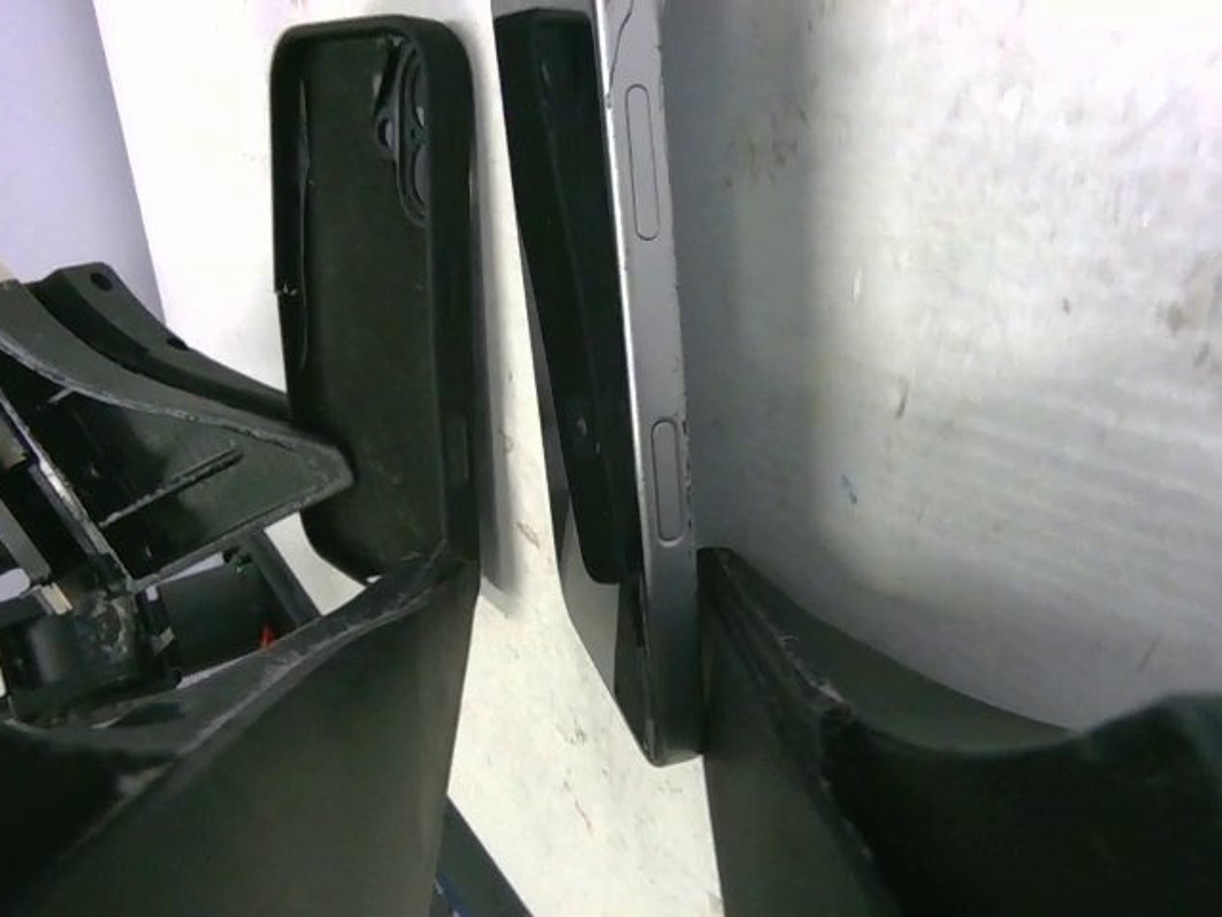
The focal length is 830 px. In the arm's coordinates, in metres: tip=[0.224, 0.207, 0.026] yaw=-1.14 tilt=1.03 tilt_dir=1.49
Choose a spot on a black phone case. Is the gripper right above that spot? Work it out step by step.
Black phone case: at (371, 75)
Spot straight below the gripper: (673, 523)
Error right in the image ≈ -0.110 m
Error up in the image ≈ 0.079 m
Image right, in the arm's axes = (cos(yaw), sin(yaw)) = (cos(-1.14), sin(-1.14)) = (0.418, -0.909)
Image up, in the arm's axes = (-sin(yaw), cos(yaw)) = (0.909, 0.418)
Move = error right * image right + error up * image up = -0.110 * (0.418, -0.909) + 0.079 * (0.909, 0.418) = (0.026, 0.133) m
Target = tip + move = (0.224, 0.207) + (0.026, 0.133) = (0.250, 0.340) m
Length of the move = sqrt(0.026^2 + 0.133^2) = 0.136 m
Lined up (within 0.02 m)? 0.136 >= 0.02, so no
